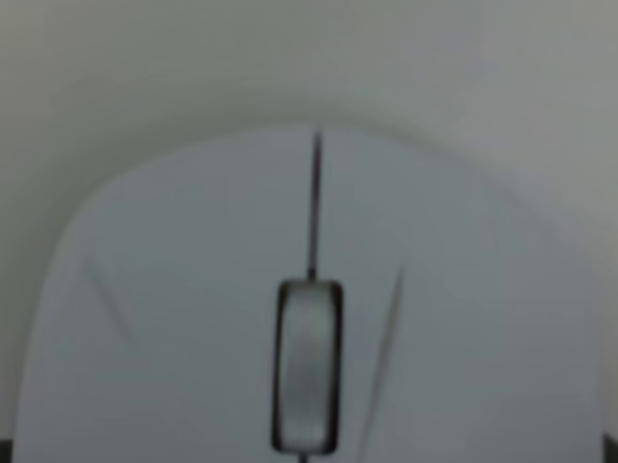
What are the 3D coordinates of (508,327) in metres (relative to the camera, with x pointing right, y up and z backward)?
(0.018, -0.009, -0.091)

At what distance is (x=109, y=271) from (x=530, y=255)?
3.8cm

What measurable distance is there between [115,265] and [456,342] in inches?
1.24

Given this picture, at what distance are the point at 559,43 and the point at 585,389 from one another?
0.032m

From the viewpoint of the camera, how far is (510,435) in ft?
0.297

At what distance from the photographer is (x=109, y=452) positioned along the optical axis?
0.088 metres

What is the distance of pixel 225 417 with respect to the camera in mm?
88

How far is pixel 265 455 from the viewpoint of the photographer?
0.290 ft

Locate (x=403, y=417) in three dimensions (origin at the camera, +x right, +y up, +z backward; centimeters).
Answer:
(0.8, -1.7, -9.0)

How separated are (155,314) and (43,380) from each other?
0.012 m

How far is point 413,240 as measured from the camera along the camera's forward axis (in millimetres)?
91

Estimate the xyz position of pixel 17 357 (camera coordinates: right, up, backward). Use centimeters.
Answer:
(-3.0, -1.3, -10.0)

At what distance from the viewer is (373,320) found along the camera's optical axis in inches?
3.54

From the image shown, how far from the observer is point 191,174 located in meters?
0.091

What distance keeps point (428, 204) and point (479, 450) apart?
23 millimetres

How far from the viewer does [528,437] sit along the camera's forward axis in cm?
9.1

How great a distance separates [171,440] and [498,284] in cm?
3.3

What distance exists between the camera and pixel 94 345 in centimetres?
8.9
